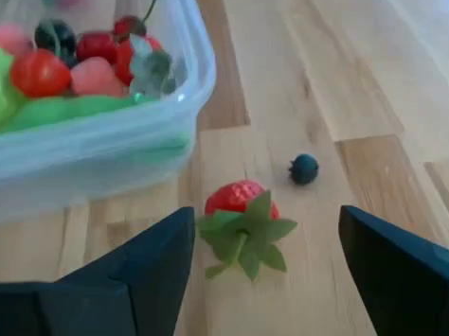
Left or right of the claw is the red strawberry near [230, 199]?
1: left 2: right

1: left

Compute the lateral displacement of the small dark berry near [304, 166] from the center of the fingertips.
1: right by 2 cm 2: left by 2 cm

1: right by 2 cm

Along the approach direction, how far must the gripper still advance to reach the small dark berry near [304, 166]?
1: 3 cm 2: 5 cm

2: 5 cm

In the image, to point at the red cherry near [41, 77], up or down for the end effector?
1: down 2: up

2: up

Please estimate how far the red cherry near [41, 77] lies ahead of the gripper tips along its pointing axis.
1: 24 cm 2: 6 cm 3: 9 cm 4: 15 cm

2: 6 cm

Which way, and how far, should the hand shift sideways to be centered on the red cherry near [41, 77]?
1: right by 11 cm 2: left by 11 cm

2: left by 11 cm

